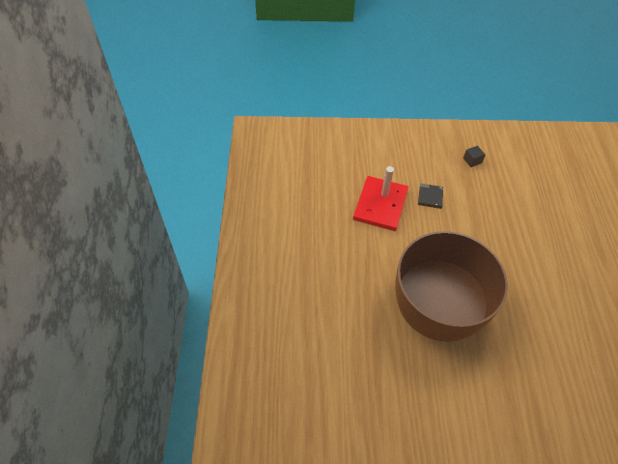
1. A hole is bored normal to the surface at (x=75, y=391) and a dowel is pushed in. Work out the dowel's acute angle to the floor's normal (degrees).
90
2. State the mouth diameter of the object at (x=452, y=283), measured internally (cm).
16
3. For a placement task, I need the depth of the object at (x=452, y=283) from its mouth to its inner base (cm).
7
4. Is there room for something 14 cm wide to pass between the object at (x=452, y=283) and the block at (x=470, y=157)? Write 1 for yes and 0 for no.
1
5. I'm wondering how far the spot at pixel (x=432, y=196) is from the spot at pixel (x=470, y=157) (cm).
12
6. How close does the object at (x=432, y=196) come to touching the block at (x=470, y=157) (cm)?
7
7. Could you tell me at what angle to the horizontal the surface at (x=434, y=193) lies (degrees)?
9
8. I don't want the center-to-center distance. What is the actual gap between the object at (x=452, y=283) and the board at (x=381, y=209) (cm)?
7
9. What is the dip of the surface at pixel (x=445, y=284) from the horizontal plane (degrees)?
0
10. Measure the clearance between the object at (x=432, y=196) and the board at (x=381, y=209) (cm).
2
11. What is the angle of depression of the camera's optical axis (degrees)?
55
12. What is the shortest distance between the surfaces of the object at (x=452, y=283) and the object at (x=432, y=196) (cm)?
11
